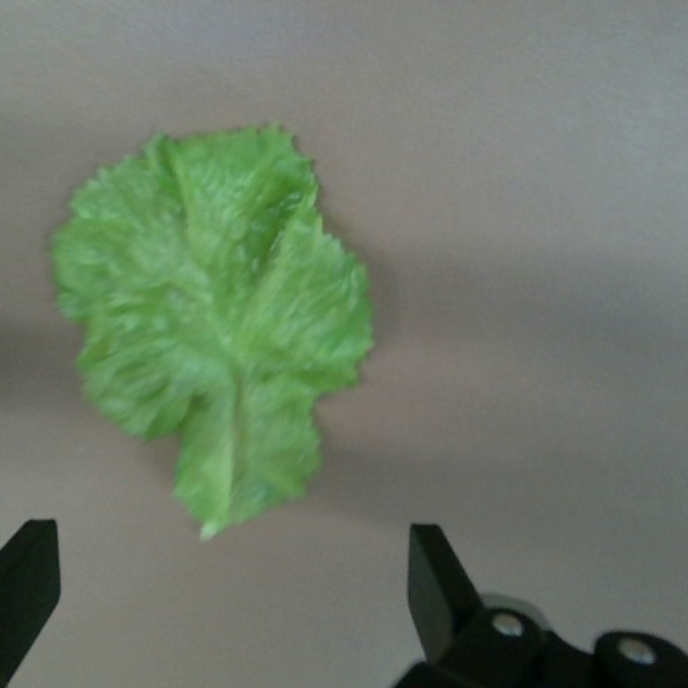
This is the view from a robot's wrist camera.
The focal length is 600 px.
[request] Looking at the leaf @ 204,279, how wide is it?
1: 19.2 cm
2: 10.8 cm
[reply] 2
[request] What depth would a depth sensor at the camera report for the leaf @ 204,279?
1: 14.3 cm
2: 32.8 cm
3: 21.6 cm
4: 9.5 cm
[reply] 3
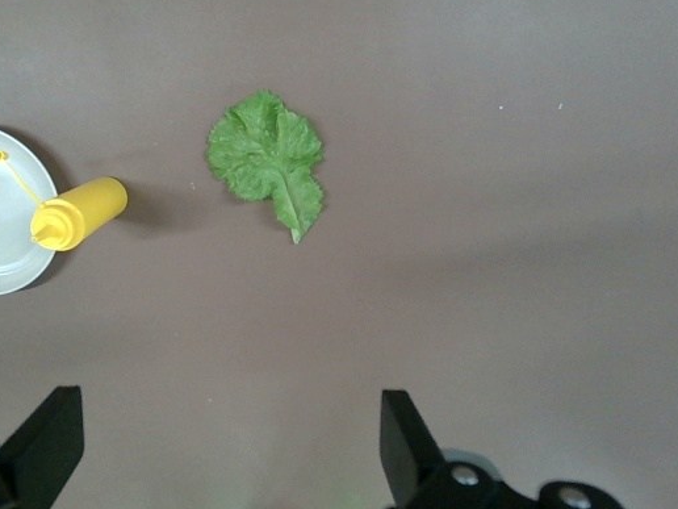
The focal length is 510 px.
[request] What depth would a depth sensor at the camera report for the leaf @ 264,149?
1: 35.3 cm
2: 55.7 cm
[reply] 2
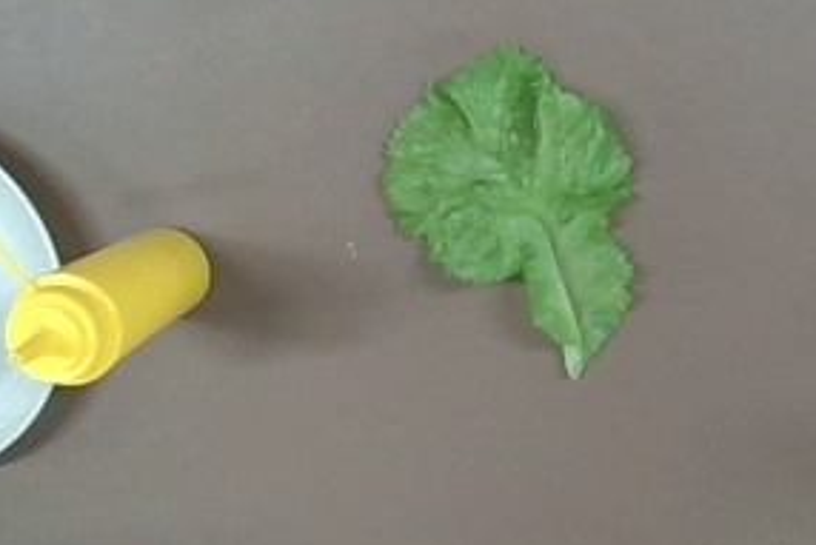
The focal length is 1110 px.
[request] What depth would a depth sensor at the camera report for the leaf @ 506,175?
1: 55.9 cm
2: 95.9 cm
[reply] 1
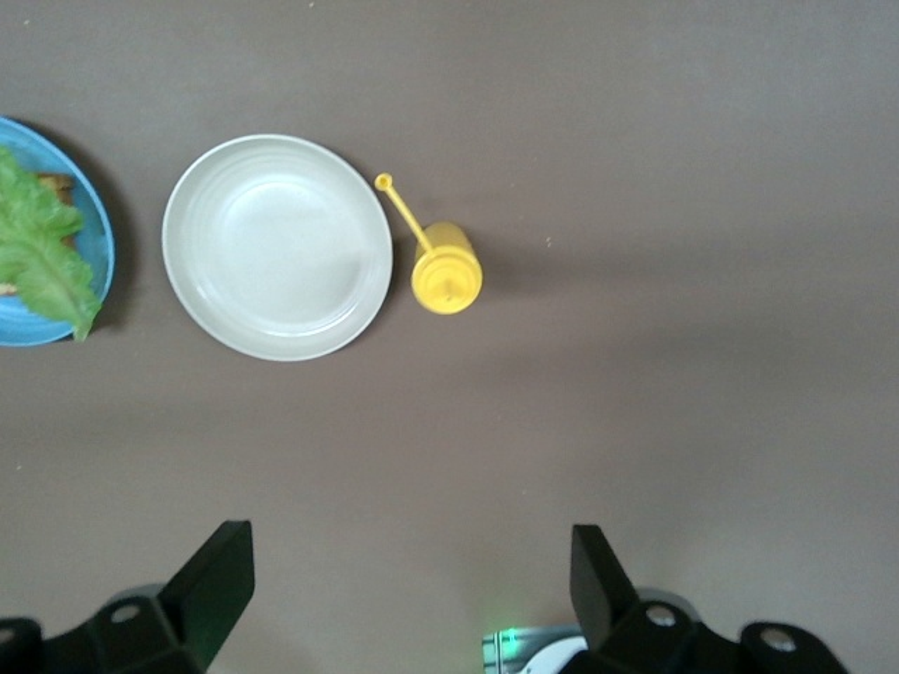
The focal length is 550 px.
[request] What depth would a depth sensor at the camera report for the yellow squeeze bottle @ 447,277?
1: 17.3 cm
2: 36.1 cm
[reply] 2
